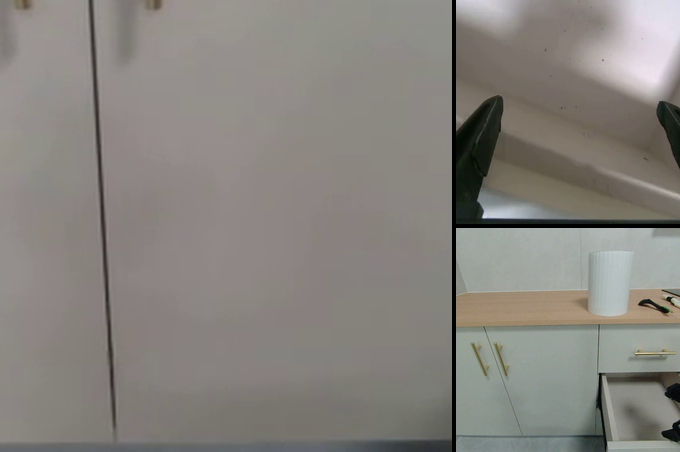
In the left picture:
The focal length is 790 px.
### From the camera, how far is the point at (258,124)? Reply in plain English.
The distance from the camera to the point at (258,124) is 56.2 cm.

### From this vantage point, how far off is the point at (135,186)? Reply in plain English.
The range from the camera to the point at (135,186) is 58.1 cm.

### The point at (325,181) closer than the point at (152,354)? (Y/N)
Y

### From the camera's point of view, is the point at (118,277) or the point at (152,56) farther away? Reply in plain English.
Looking at the point at (152,56) and the point at (118,277), the one further back is the point at (118,277).

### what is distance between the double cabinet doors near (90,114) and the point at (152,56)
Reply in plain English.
Straight-line distance, the double cabinet doors near (90,114) to the point at (152,56): 6.0 cm.

